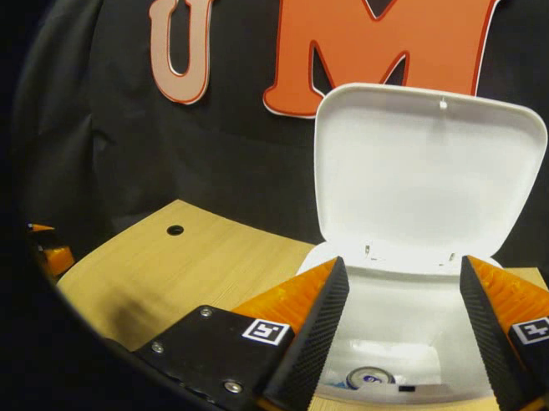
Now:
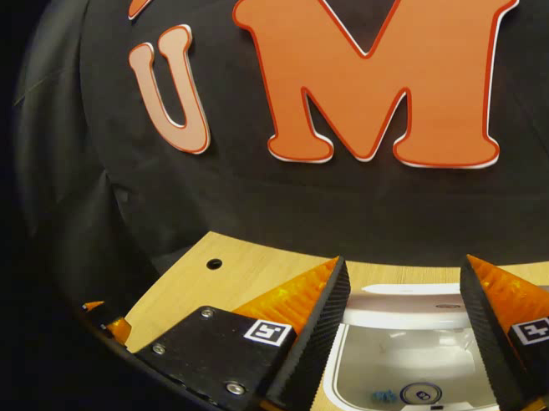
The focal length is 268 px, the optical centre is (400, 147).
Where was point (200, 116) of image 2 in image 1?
[203, 65]
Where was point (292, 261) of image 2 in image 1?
[258, 238]
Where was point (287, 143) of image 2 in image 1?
[283, 95]
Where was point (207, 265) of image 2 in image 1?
[167, 230]
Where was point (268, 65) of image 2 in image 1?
[285, 20]
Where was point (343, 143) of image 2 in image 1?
hidden
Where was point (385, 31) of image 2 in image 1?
[397, 1]
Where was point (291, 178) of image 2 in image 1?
[277, 137]
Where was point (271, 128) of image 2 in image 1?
[271, 79]
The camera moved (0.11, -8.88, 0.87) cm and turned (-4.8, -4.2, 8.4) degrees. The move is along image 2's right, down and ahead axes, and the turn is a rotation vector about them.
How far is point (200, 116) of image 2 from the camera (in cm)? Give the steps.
Same point in image 1: (203, 65)
Lens distortion: too large to triangulate
Estimated depth ≈ 38.4 cm
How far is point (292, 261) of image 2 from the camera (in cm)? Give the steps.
Same point in image 1: (258, 238)
Lens distortion: too large to triangulate
Estimated depth ≈ 61.3 cm
